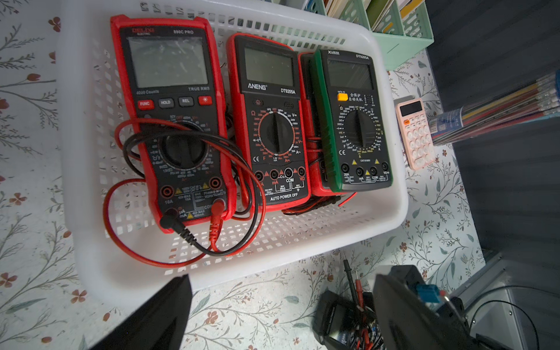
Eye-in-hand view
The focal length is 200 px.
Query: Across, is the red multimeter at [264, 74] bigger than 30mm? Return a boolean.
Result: True
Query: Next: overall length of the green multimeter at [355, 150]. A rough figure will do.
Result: 168mm
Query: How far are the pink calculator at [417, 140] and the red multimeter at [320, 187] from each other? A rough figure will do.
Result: 314mm
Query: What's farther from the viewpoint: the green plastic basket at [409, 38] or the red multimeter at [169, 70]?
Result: The green plastic basket
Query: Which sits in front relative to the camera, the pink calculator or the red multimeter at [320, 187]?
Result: The red multimeter
